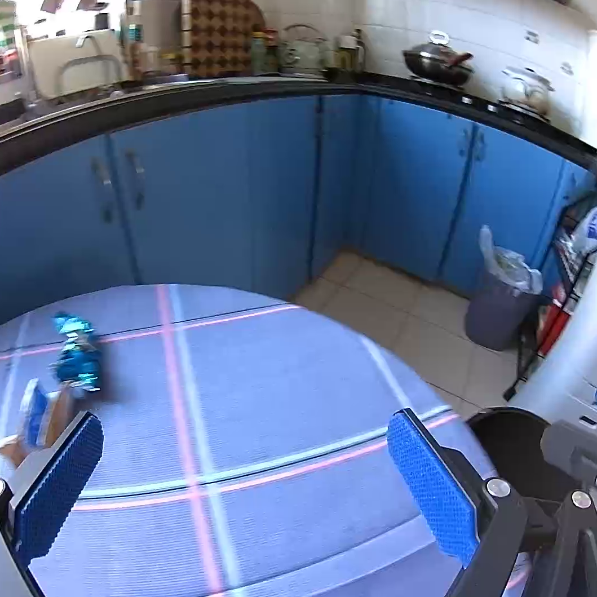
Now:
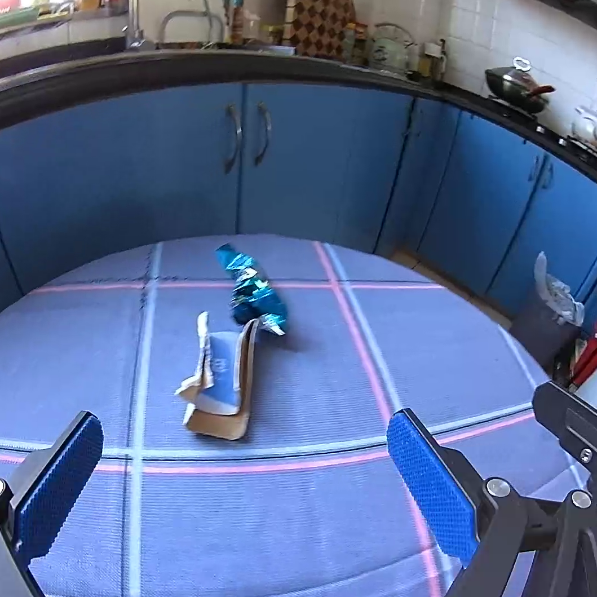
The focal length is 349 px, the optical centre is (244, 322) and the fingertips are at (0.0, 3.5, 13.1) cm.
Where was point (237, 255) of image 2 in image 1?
[70, 319]
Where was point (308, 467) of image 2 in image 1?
[102, 508]
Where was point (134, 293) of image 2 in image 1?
[2, 364]
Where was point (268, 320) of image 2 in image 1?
[81, 379]
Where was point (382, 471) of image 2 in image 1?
[172, 514]
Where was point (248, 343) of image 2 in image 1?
[59, 403]
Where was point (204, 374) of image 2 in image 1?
[24, 433]
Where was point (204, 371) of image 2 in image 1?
[25, 430]
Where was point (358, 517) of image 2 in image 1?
[146, 556]
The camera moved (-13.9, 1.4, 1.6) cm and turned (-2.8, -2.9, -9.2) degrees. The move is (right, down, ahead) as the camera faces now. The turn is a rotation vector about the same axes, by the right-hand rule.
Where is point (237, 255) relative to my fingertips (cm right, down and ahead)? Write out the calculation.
Match in image 1: (70, 319)
Lens distortion: too large to triangulate
Depth: about 28.5 cm
Right of the camera = (x - centre x) * depth / focal length = (237 - 244) * 28.5 / 349 = -0.6 cm
Down from the camera = (y - centre y) * depth / focal length = (255 - 322) * 28.5 / 349 = -5.5 cm
From the fingertips = (right, down, depth) - fingertips = (-0.6, -5.5, 28.5) - (0.0, 3.5, 13.1) = (-0.6, -9.0, 15.4) cm
Would closing now pinch that exact spot? no
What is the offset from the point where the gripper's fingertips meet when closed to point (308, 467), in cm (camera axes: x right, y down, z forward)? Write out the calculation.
Match in image 1: (102, 508)
Lens distortion: too large to triangulate
Depth: about 19.0 cm
Right of the camera: about 3.8 cm
Down from the camera: about 8.5 cm
From the fingertips = (right, down, depth) - fingertips = (3.8, 8.5, 19.0) - (0.0, 3.5, 13.1) = (3.8, 5.0, 5.9) cm
Would closing now pinch that exact spot? no
